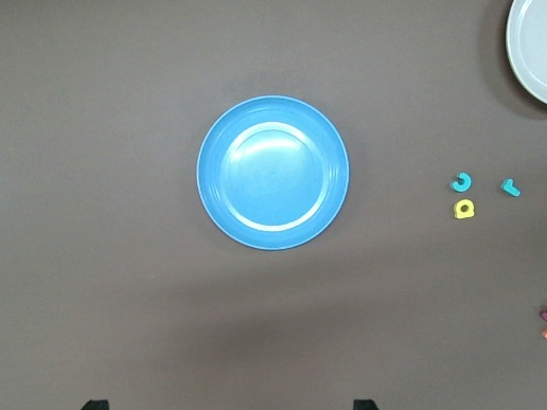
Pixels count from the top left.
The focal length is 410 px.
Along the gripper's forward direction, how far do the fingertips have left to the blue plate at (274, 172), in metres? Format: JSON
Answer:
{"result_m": 0.401}
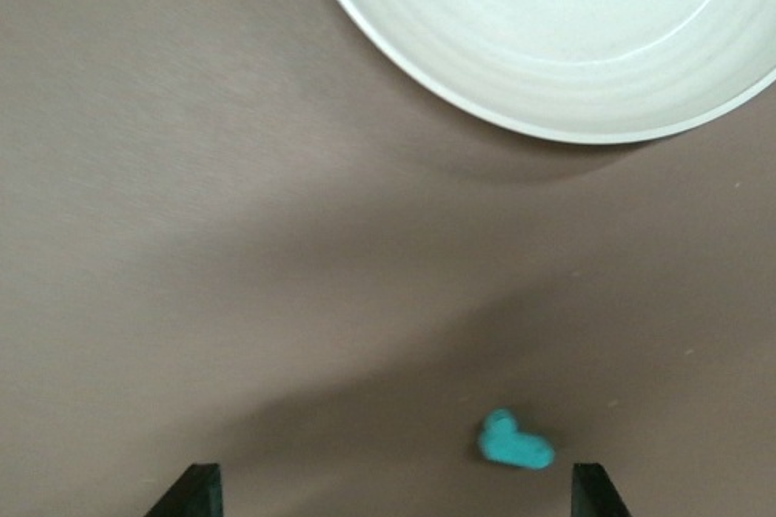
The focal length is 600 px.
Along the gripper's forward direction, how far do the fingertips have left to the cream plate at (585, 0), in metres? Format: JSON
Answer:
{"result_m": 0.054}
